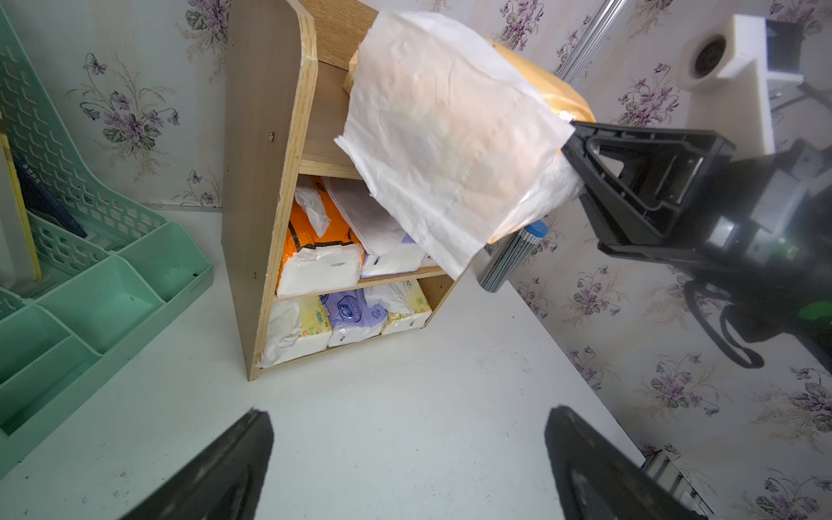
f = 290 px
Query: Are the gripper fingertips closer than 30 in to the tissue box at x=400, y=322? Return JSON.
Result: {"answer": true}
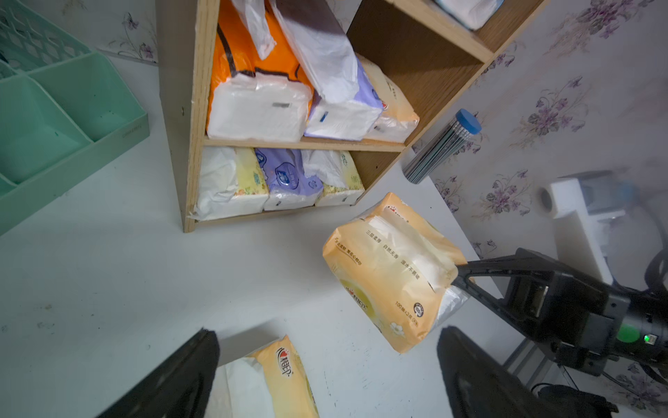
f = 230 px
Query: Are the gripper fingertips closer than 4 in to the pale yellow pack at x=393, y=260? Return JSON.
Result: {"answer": false}
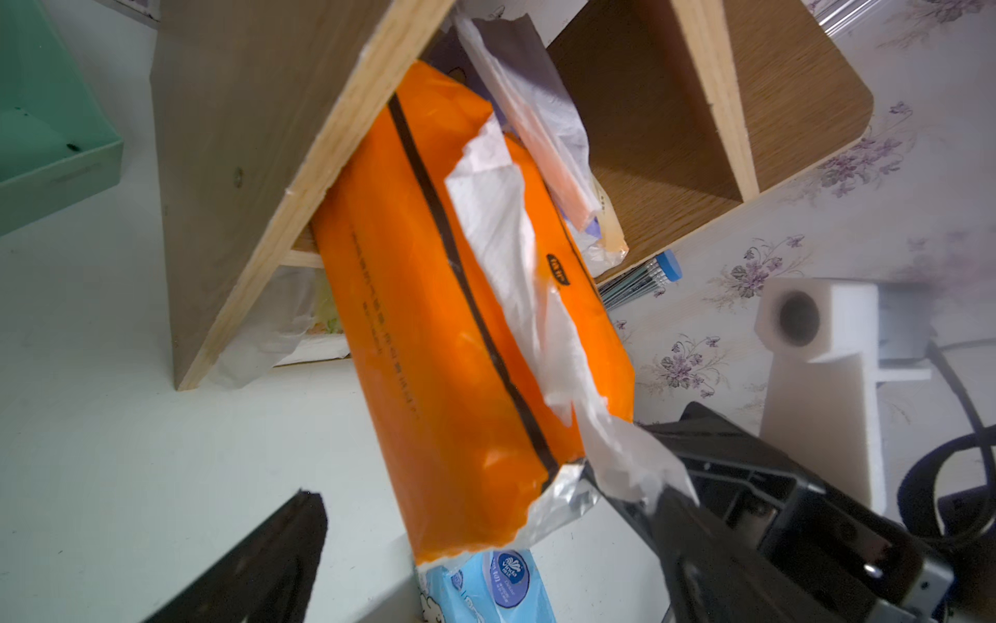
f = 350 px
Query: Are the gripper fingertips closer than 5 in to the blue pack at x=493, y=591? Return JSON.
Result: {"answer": false}
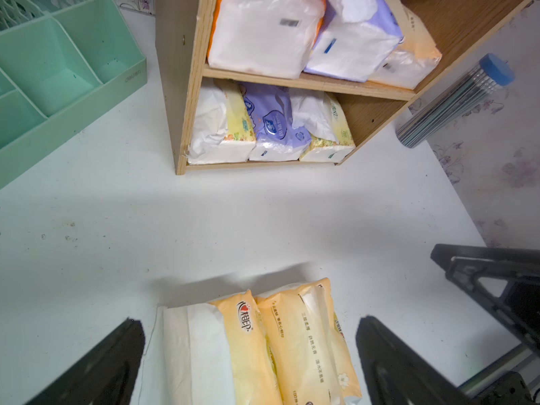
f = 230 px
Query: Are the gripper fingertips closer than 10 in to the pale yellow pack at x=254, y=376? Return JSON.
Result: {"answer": true}
